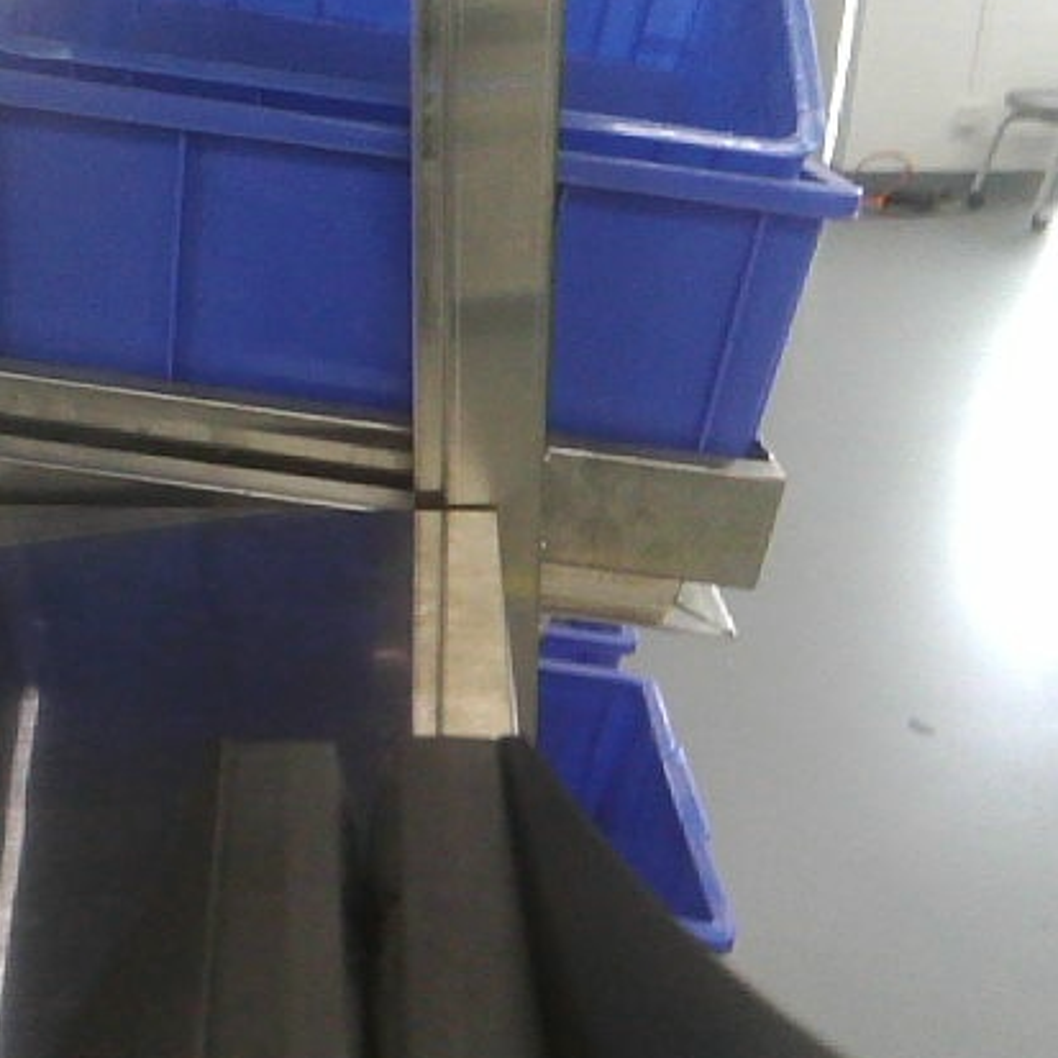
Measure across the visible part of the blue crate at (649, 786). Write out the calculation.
Actual size ≈ 25.2 cm
Edges: (555, 661), (721, 882)
Size in the image = √((721 - 555)² + (882 - 661)²) = 276 px
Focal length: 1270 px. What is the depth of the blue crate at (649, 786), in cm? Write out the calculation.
Distance from the camera = focal length · actual size / size in the image = 1270 · 25.2 / 276 = 116.0 cm
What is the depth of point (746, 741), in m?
1.71
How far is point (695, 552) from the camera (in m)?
0.68
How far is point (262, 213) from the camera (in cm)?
65.2
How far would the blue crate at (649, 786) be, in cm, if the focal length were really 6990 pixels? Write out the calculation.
Distance from the camera = focal length · actual size / size in the image = 6990 · 25.2 / 276 = 638.2 cm
